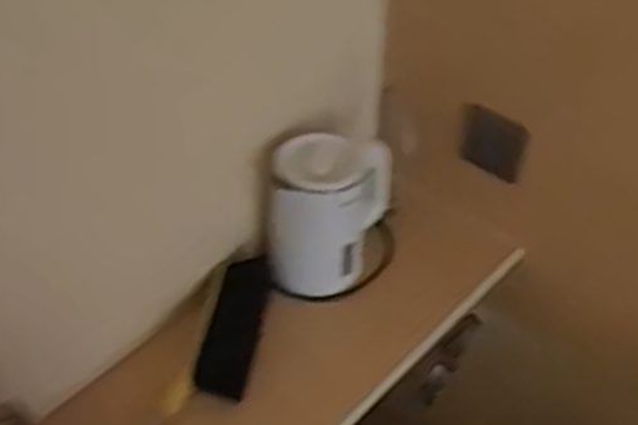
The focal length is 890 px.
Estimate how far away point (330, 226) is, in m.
1.029
